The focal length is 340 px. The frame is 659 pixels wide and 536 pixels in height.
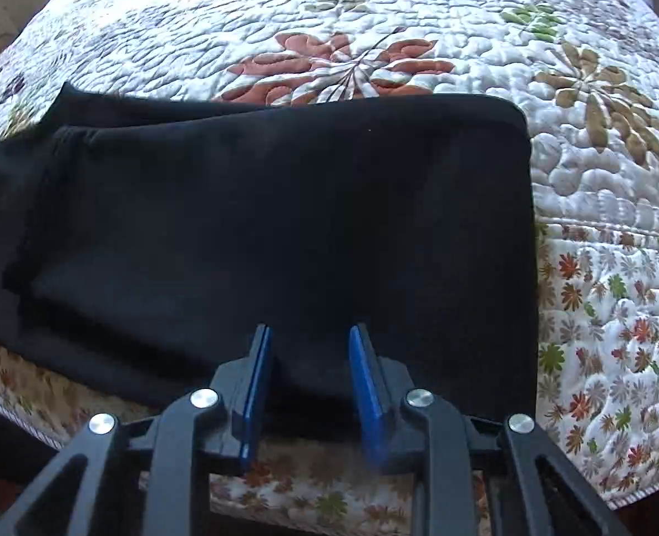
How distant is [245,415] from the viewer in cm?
7.5

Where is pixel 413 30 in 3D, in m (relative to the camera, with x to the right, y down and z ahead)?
(0.065, -0.174, 0.201)

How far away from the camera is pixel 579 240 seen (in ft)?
0.475

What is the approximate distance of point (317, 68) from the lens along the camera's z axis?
193 millimetres

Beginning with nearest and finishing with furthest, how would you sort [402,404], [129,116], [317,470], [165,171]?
1. [402,404]
2. [317,470]
3. [165,171]
4. [129,116]

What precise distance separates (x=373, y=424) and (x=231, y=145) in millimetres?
133

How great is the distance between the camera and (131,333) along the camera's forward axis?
0.134 m

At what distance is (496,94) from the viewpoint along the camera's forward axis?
0.169 m

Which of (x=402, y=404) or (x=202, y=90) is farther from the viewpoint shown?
(x=202, y=90)

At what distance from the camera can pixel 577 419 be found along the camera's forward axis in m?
0.114

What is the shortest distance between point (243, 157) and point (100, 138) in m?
0.102

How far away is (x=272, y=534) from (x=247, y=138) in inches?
7.45

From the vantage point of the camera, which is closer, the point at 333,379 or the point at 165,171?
the point at 333,379

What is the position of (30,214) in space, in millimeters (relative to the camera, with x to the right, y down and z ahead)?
(-186, -31, 149)

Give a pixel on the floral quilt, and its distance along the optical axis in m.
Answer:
(420, 29), 0.202 m

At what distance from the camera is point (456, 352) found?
0.123m

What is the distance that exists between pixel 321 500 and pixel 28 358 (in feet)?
0.605

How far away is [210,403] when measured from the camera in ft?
0.243
